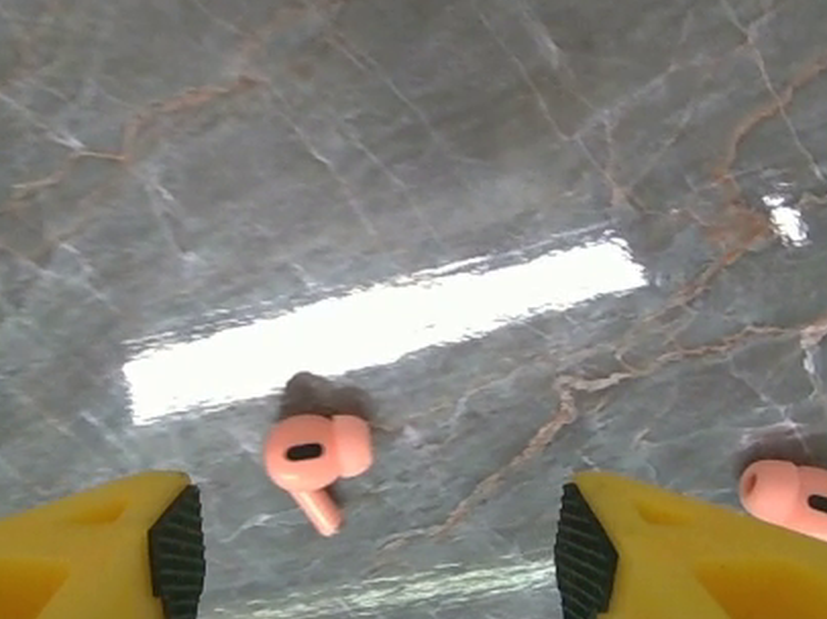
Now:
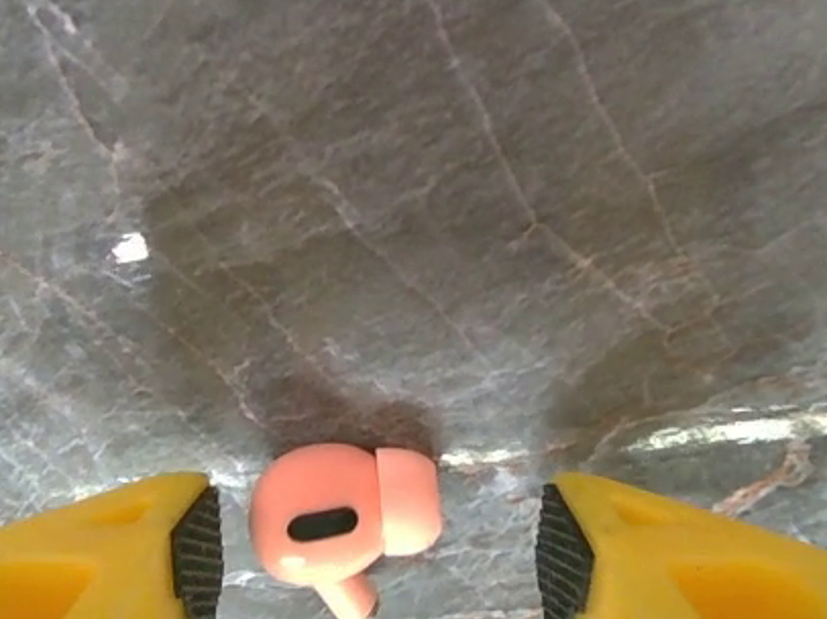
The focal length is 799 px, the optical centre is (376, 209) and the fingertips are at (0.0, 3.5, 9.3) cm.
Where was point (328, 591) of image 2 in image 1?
[307, 498]
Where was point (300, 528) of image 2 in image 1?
[293, 455]
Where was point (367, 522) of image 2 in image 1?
[330, 453]
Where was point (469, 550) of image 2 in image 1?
[397, 485]
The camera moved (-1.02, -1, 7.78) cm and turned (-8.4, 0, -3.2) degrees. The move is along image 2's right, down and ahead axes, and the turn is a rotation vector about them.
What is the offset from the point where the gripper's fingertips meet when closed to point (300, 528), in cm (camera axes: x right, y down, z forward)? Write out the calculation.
Match in image 1: (293, 455)
Lens distortion: small
Without the rotation = (293, 455) rotated by (8.4, 0, 3.2) degrees = (286, 327)
Parallax in y = 327 - 528 = -201 px
Pixels from centre = 327 - 209 = 118 px
Depth = (focal length * move down - pixels from centre * move ahead) / parallax = (799 * (-1) - 118 * 7.78) / (-201) = (-799 - 918.04) / (-201) = -1717.04 / (-201) = 8.5 cm
Right of the camera = (x - centre x) * depth / focal length = (300 - 376) * 8.5 / 799 = -0.8 cm
Down from the camera = (y - centre y) * depth / focal length = (528 - 209) * 8.5 / 799 = 3.4 cm
From the fingertips = (right, down, depth) - fingertips = (-0.8, 3.4, 8.5) - (0.0, 3.5, 9.3) = (-0.8, -0.1, -0.8) cm
Between the fingers? yes
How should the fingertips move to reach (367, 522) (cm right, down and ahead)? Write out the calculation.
Match in image 1: (330, 453)
Lens distortion: small
Without the rotation = (330, 453) rotated by (8.4, 0, 3.2) degrees = (322, 327)
Parallax in y = 327 - 522 = -195 px
Pixels from centre = 327 - 209 = 118 px
Depth = (focal length * move down - pixels from centre * move ahead) / parallax = (799 * (-1) - 118 * 7.78) / (-195) = (-799 - 918.04) / (-195) = -1717.04 / (-195) = 8.8 cm
Right of the camera = (x - centre x) * depth / focal length = (367 - 376) * 8.8 / 799 = -0.1 cm
Down from the camera = (y - centre y) * depth / focal length = (522 - 209) * 8.8 / 799 = 3.4 cm
From the fingertips = (right, down, depth) - fingertips = (-0.1, 3.4, 8.8) - (0.0, 3.5, 9.3) = (-0.1, -0.1, -0.5) cm
Between the fingers? yes
